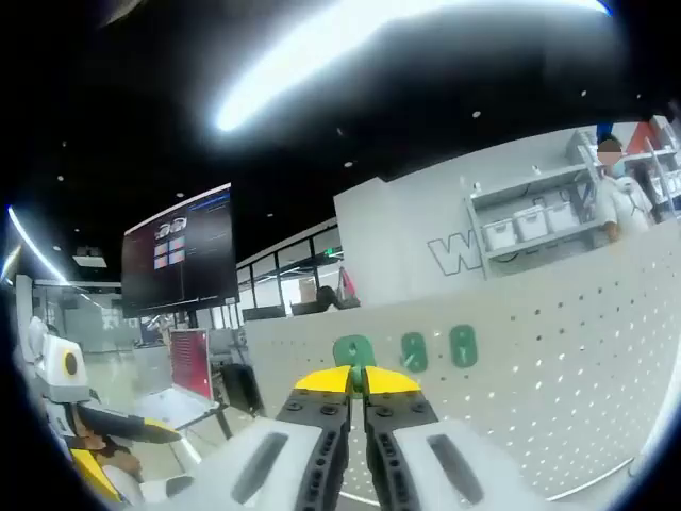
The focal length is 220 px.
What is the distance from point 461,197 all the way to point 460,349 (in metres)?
2.739

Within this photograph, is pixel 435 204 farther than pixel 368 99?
Yes

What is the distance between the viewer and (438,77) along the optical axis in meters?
1.392

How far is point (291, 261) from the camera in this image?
471.3 cm

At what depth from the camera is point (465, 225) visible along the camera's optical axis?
245.7 cm

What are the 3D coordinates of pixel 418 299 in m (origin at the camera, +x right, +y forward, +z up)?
(0.064, 0.216, -0.038)

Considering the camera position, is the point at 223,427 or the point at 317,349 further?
the point at 223,427

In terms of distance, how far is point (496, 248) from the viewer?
1732 millimetres

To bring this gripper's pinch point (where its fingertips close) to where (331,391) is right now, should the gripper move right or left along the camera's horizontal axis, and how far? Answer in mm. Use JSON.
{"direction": "left", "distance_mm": 20}

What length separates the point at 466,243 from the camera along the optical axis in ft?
8.021

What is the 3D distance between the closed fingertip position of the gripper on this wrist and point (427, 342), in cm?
10.5

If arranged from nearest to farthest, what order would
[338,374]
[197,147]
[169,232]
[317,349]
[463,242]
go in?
[338,374]
[317,349]
[169,232]
[197,147]
[463,242]

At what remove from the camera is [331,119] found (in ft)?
6.171

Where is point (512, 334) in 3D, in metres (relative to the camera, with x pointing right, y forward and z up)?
(0.147, 0.164, -0.068)

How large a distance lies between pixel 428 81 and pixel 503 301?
216.2 cm

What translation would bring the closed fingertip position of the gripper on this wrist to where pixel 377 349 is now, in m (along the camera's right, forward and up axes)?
(0.014, 0.110, -0.043)

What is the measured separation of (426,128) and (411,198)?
0.987 metres

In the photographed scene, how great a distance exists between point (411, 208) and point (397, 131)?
3.411ft

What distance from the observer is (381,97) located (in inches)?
65.56

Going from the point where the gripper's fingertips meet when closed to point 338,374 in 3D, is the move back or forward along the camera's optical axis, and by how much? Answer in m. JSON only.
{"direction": "back", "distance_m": 0.034}

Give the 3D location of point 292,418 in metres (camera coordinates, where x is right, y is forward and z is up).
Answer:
(-0.020, 0.056, -0.049)

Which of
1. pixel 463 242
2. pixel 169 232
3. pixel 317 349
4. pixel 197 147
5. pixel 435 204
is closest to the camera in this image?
pixel 317 349

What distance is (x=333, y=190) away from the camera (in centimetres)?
314.9

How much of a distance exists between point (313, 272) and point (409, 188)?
245.7 cm

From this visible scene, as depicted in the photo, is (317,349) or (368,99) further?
(368,99)

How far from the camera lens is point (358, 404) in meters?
0.247

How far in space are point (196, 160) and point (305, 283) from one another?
3150 mm
